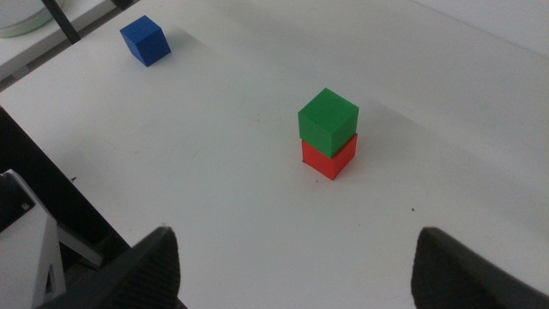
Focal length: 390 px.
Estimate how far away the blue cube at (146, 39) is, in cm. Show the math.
Actual size ≈ 5.9 cm
Endpoints: (130, 50), (161, 31)
Apparent size = √((161 − 130)² + (50 − 31)²) = 36 px
Depth = focal length × actual size ÷ apparent size = 390 × 5.9 ÷ 36 = 63.9 cm
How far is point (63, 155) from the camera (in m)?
0.559
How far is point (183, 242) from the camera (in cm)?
47.0
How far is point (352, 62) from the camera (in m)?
0.613
